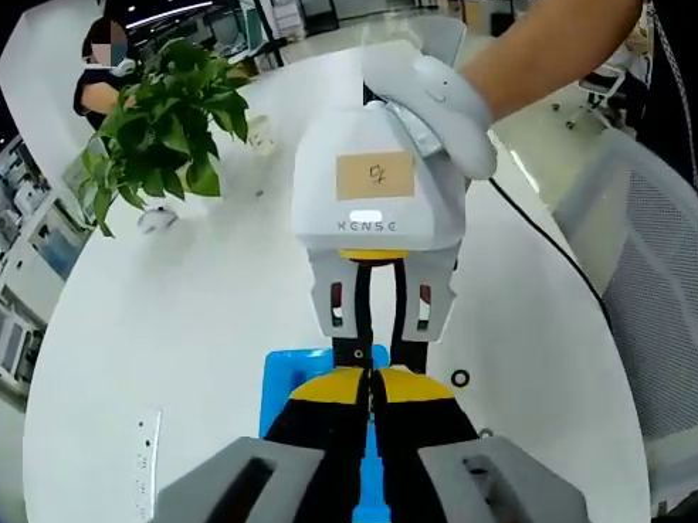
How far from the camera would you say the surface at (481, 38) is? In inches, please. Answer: 121.5
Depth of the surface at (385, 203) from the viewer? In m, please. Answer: 0.092
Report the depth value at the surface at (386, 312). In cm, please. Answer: 34.1
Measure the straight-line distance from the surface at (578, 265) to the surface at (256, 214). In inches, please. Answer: 20.2
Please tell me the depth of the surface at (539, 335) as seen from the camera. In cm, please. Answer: 27.1
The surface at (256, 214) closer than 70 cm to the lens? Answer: Yep.
